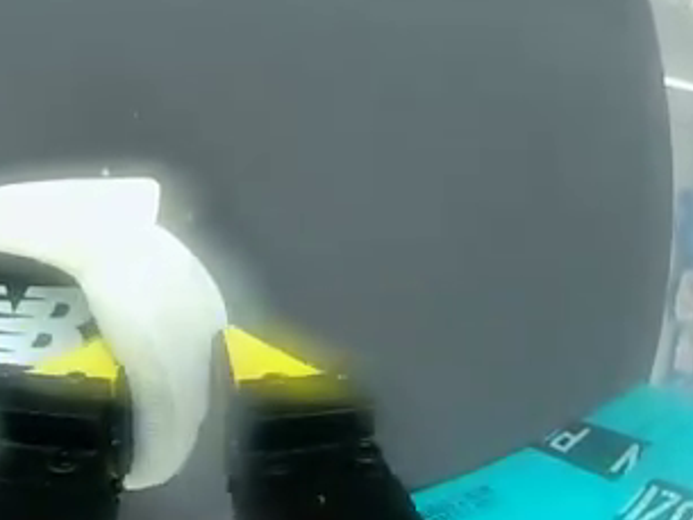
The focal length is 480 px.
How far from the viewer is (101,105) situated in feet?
0.54

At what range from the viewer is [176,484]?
20.8cm

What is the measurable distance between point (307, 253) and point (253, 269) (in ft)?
0.08

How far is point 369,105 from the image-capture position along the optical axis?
215mm

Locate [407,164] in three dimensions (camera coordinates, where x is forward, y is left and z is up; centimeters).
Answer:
(22.8, -3.0, 4.4)

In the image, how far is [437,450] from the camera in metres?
0.27

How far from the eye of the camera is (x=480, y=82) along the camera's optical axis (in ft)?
0.80

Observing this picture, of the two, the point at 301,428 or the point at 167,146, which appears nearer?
the point at 301,428

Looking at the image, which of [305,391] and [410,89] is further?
[410,89]

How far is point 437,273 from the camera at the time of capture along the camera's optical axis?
24.5 centimetres

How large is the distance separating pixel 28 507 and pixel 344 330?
0.18 metres

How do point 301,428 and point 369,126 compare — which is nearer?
point 301,428

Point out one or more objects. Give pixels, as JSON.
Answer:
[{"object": "heel collar", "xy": [164, 287]}]

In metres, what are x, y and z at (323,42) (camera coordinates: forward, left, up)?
(0.201, 0.007, 0.097)

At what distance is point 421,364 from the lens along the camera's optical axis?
25.1 centimetres

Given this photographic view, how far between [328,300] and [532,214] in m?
0.14

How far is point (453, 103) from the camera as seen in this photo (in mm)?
236

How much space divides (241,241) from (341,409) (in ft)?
0.42
